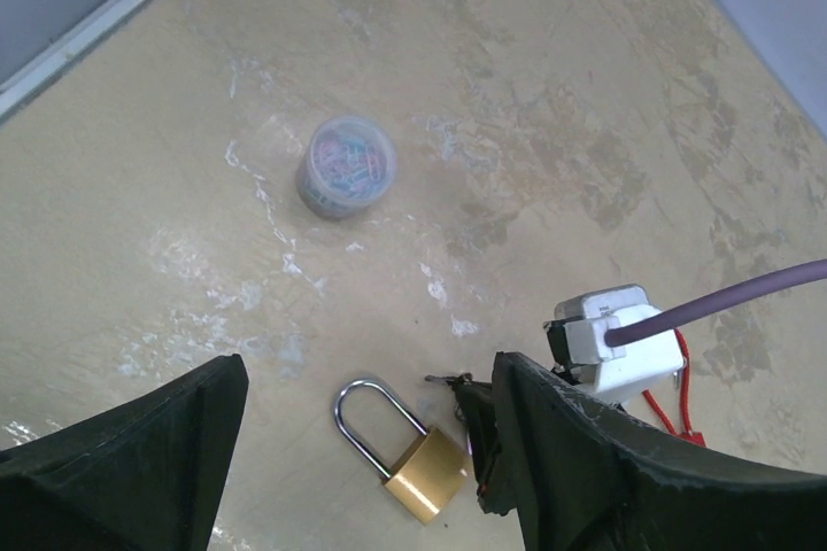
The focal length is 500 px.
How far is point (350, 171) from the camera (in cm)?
32.2
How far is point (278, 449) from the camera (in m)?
0.341
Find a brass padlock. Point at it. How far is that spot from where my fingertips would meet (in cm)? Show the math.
Where the fingertips would meet: pixel (370, 363), depth ≈ 14.8 cm
Brass padlock: pixel (424, 479), depth ≈ 35.5 cm
Ahead = object depth − fingertip depth = 35.5 − 14.8 = 20.7 cm
Right of the fingertips ≈ 2.8 cm
Down from the fingertips ≈ 11.8 cm
Distance = √(ahead² + right² + down²) = √(20.7² + 2.8² + 11.8²) = 24.0 cm
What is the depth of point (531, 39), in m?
0.436
